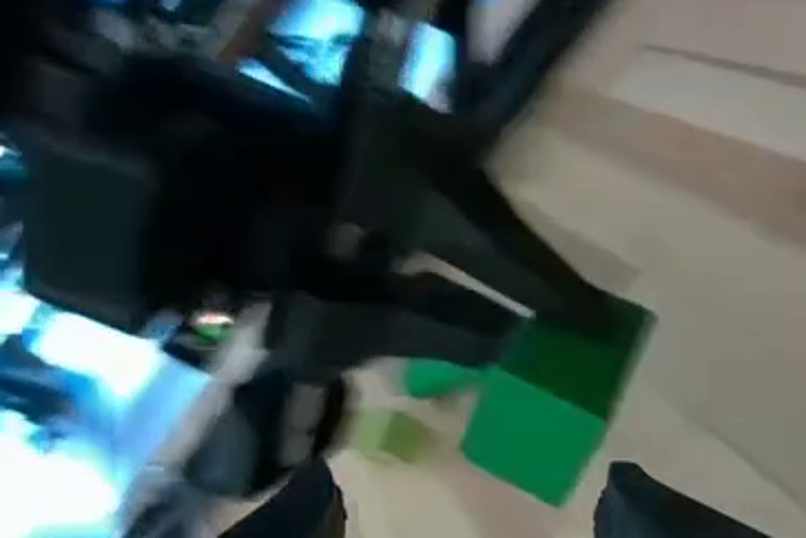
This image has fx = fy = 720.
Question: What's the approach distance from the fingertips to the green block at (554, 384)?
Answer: I'd say 2.4 inches.

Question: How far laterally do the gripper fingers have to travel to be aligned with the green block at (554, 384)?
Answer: 1.0 inches right.

